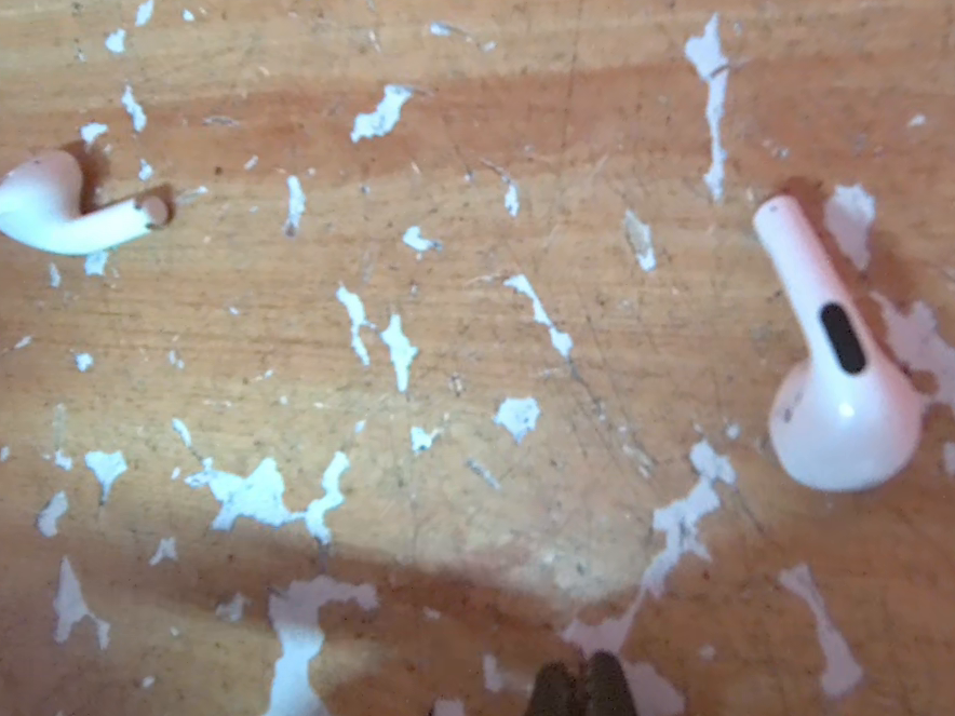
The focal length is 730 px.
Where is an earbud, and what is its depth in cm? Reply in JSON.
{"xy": [31, 206], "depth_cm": 12.7}
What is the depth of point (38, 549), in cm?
13.5
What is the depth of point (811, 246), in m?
0.085
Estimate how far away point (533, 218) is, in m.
0.106
